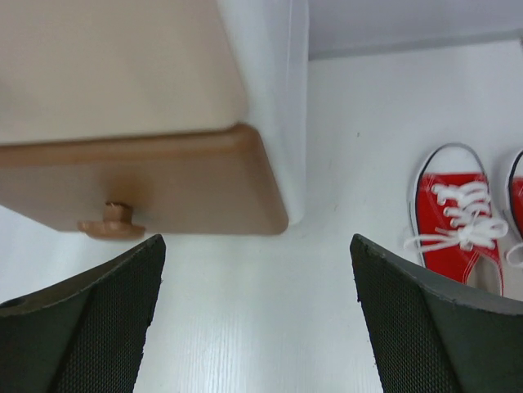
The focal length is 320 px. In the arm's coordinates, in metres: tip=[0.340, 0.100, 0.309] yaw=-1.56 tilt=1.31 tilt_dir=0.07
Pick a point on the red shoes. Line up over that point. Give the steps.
Red shoes: pixel (456, 214)
Spot straight below the gripper: (308, 309)
Offset right in the picture ≈ 0.182 m
Offset up in the picture ≈ 0.093 m
Picture right, in the arm's axes = (cos(yaw), sin(yaw)) = (cos(-1.56), sin(-1.56)) = (0.011, -1.000)
Picture up, in the arm's axes = (-sin(yaw), cos(yaw)) = (1.000, 0.011)
Move = offset right × picture right + offset up × picture up = 0.182 × (0.011, -1.000) + 0.093 × (1.000, 0.011) = (0.095, -0.181) m
Goal = tip + move = (0.340, 0.100) + (0.095, -0.181) = (0.435, -0.081) m
Distance to move = √(0.095² + (-0.181)²) = 0.204 m
Lined up to begin with (within 0.02 m)? 0.204 ≥ 0.02, so no
